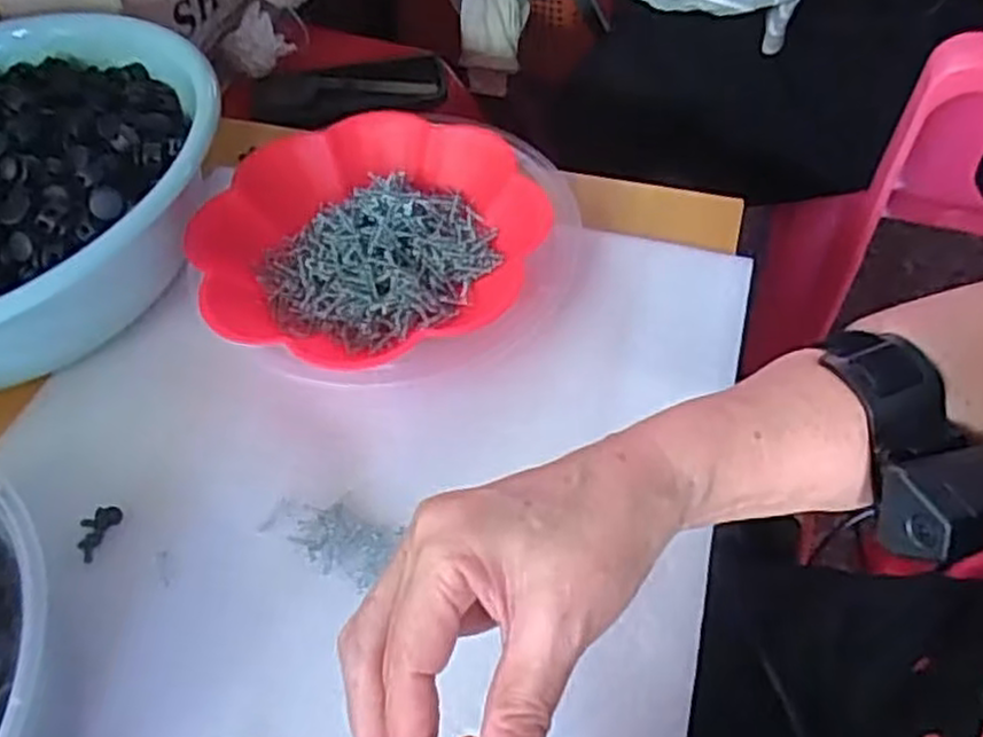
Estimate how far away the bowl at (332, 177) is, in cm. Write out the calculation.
Endpoints: (186, 232), (550, 232)
Actual size ≈ 22.4 cm
Size in pixels = 550 − 186 = 364 px
Focal length ≈ 830 px
Distance from the camera = focal length × actual size ÷ size in pixels = 830 × 22.4 ÷ 364 = 51.1 cm
